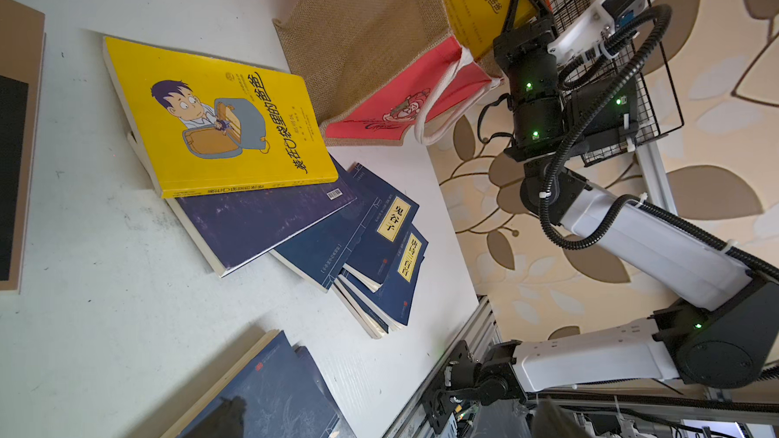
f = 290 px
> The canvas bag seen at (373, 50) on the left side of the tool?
yes
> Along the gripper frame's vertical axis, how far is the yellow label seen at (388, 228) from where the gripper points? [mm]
Go 92 millimetres down.
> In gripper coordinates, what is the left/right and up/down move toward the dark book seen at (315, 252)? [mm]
To center the dark book seen at (315, 252) on the tool axis, the gripper moves 92 millimetres to the left and 80 millimetres down.
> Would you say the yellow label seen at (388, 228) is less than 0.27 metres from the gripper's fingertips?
no
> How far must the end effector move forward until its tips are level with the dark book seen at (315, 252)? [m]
0.265 metres or so.
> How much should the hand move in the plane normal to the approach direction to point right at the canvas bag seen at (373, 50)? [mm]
It's 19 millimetres to the left and 135 millimetres up.
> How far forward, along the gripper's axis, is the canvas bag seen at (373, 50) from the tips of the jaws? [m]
Roughly 0.394 metres ahead of the tips.
